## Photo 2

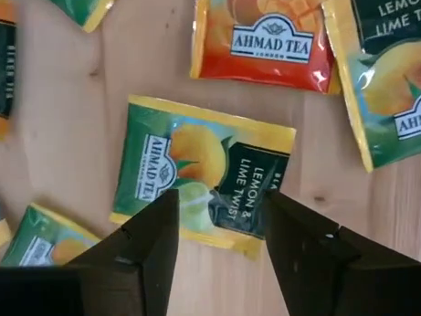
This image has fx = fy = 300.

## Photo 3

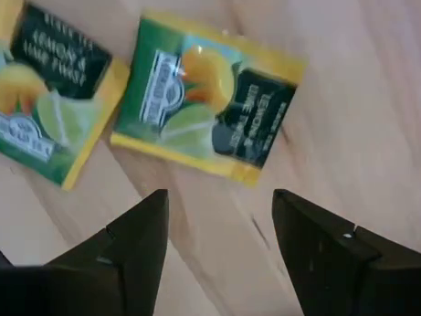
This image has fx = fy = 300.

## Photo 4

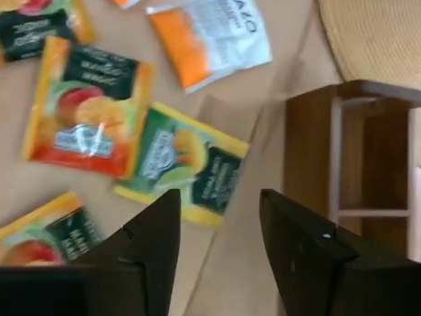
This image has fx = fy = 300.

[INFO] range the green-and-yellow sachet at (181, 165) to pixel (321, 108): 103 mm
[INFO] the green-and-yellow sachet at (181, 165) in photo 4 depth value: 203 mm
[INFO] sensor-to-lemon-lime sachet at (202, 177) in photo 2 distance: 140 mm
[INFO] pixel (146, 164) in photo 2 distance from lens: 140 mm
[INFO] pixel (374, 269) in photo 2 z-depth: 51 mm
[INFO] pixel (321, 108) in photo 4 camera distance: 204 mm
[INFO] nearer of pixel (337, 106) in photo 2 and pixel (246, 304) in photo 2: Pixel (337, 106) in photo 2
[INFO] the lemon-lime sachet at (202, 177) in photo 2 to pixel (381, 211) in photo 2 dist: 87 mm
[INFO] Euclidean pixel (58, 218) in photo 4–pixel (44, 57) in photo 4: 97 mm
